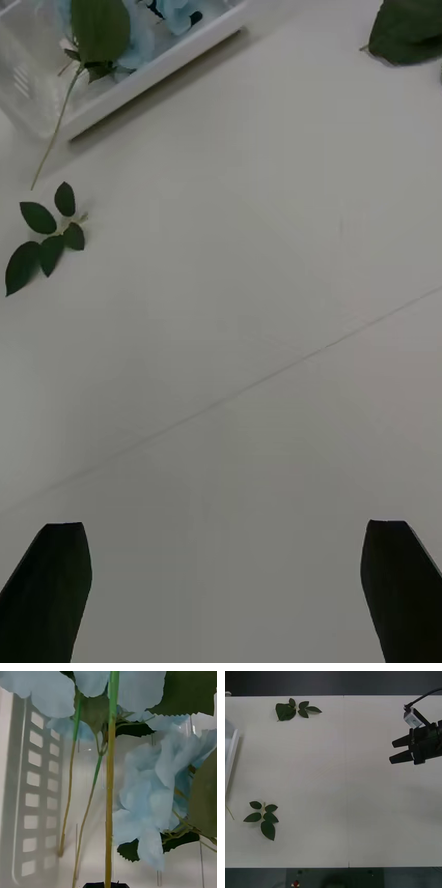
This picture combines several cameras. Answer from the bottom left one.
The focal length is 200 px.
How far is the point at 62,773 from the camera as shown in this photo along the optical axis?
11.64 inches

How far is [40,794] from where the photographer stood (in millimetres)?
246

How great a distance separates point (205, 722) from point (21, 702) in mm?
227

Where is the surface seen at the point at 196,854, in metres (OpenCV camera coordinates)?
(0.104, 0.088, 0.232)

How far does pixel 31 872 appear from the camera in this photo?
0.219 meters

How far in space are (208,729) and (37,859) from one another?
26.5 centimetres

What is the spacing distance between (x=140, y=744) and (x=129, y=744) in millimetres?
16

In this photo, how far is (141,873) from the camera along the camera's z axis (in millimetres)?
241

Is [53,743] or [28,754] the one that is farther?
[53,743]

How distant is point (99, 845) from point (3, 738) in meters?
0.170

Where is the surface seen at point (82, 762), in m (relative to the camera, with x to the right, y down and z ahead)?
(-0.037, -0.024, 0.292)

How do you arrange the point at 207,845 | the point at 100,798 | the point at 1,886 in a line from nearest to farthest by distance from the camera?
the point at 1,886 < the point at 207,845 < the point at 100,798

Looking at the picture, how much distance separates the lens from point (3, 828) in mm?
192

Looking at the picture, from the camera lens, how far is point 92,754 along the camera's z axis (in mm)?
291

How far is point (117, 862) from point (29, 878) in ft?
0.346

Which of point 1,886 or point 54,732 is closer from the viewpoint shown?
point 1,886

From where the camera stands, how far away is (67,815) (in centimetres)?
28.1

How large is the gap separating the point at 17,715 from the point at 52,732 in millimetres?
65

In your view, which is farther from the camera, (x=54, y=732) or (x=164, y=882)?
(x=54, y=732)

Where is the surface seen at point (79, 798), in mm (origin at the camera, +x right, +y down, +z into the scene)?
(-41, 27, 282)

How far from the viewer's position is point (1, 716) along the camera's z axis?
216mm

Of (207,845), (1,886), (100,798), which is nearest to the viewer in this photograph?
(1,886)

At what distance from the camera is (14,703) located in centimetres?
21.9
